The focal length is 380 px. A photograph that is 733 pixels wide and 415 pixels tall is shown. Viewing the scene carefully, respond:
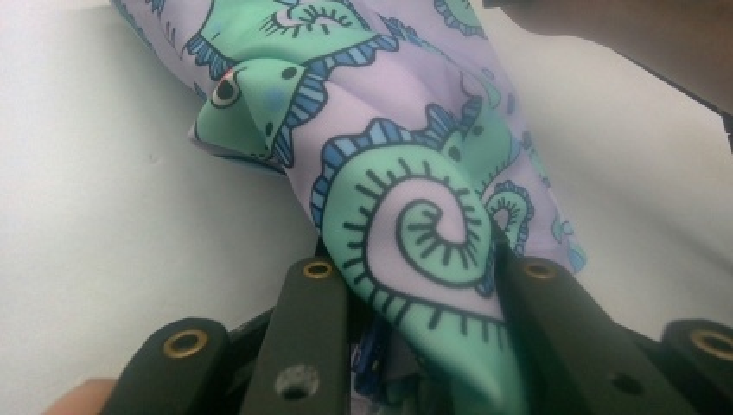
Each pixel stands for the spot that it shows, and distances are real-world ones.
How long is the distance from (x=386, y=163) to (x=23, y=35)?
0.682ft

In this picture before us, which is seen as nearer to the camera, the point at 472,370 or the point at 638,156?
the point at 472,370

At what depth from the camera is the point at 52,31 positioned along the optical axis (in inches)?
7.21

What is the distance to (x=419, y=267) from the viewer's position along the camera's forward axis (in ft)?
0.23

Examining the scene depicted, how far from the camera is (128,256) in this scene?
0.423ft

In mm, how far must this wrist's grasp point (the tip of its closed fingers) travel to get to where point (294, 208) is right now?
60

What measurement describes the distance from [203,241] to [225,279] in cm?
1.8

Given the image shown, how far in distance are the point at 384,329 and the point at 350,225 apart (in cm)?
2.3

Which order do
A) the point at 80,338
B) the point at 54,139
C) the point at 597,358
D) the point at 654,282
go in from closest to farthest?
the point at 597,358 → the point at 80,338 → the point at 54,139 → the point at 654,282

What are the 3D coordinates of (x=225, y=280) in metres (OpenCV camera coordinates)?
(-0.049, 0.026, 0.132)

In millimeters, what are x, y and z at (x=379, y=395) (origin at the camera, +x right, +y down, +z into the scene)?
(3, 41, 81)

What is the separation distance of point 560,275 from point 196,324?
71 millimetres

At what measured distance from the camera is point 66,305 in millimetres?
116

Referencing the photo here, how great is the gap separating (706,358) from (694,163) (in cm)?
27.3

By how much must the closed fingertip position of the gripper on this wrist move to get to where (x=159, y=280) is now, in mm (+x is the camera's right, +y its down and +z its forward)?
(-80, 23, 15)

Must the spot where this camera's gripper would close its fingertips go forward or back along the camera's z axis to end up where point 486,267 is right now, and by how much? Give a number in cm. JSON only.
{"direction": "back", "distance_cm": 3.4}

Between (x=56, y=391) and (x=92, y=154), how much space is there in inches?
3.48

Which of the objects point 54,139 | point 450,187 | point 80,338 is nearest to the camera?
point 450,187

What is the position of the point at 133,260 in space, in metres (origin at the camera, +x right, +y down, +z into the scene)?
(-0.080, 0.018, 0.129)

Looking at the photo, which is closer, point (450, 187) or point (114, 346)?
point (450, 187)

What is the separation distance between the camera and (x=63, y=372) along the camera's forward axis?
10.6 centimetres

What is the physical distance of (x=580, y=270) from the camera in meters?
0.17

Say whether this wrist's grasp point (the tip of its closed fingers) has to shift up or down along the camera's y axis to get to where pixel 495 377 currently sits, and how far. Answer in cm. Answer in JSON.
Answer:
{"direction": "down", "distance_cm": 2.7}

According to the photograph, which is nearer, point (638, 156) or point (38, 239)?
point (38, 239)

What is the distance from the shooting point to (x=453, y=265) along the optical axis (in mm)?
72

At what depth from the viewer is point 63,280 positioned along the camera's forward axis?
0.12 metres

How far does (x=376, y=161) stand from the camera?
0.08m
